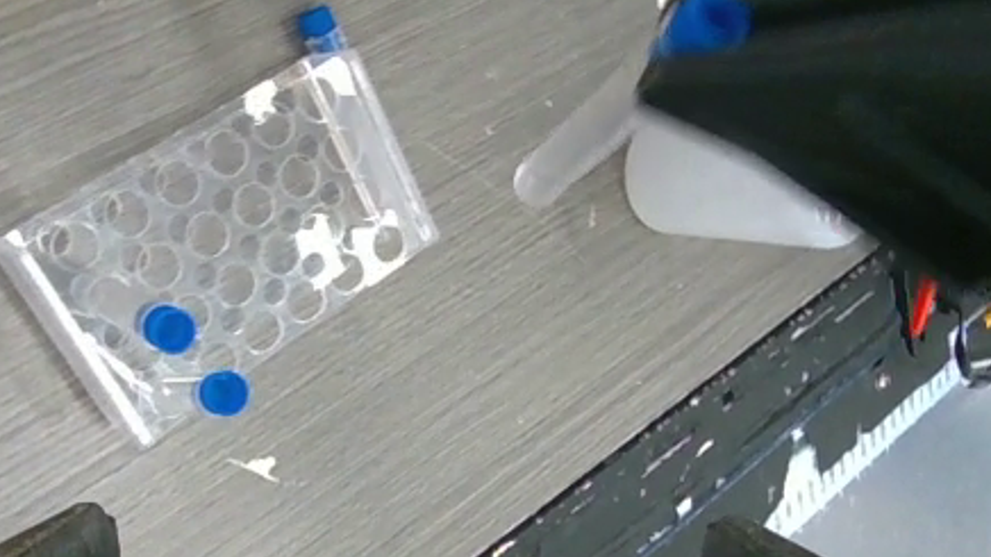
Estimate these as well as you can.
In a top-to-bottom list of what's in the photo, would the blue cap seen at (x=226, y=387) be placed after the small blue-capped tube seen at (x=319, y=32)?
(1) no (2) yes
(2) yes
Which way should the camera turn, left or right, for the blue cap seen at (x=226, y=387) to still be visible after whatever is at the centre of the current view has left the frame?
(1) left (2) right
(1) left
Cutting away the image from the bottom up, is the small blue-capped tube seen at (x=319, y=32) gone before the blue cap seen at (x=226, y=387)?
(1) no (2) yes
(1) no
Would a gripper starting at the right edge of the image have more or less risk of hitting the blue cap seen at (x=226, y=387) than one at the left edge?
(1) more (2) less
(2) less
